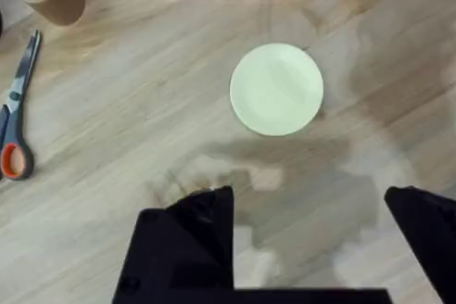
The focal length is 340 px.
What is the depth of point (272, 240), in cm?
42.0
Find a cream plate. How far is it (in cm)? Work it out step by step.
Pixel: (277, 90)
Endpoints: (229, 89), (323, 89)
Apparent size = 323 − 229 = 94 px
Physical size ≈ 11.7 cm
Distance = focal length × physical size / apparent size = 340 × 11.7 / 94 = 42.3 cm
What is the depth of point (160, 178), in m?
0.432
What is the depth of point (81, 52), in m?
0.444
